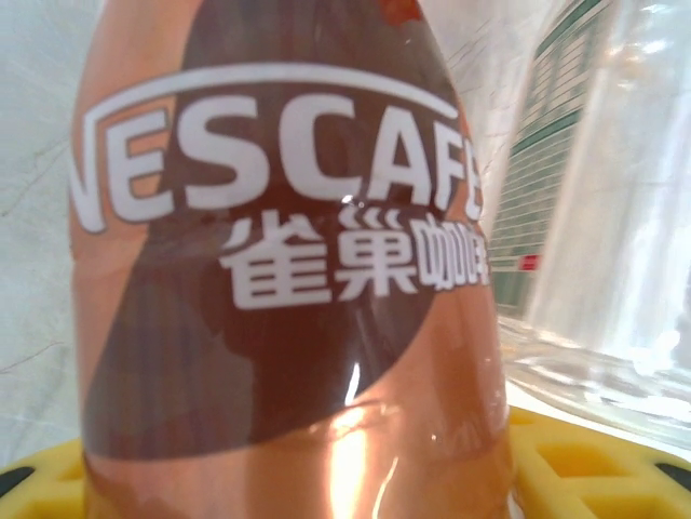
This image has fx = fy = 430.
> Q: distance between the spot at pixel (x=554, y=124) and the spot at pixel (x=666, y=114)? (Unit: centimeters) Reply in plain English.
They're about 6.8 cm apart.
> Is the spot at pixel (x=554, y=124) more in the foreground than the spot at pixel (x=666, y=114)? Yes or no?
Yes
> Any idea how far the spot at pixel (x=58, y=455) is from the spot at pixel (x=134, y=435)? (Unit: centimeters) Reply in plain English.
~2.7 cm
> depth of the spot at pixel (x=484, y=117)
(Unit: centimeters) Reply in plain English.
The camera is 12.1 cm from the spot at pixel (x=484, y=117).
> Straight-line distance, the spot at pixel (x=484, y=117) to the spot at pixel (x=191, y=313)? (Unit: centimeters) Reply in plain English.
About 10.4 cm apart.
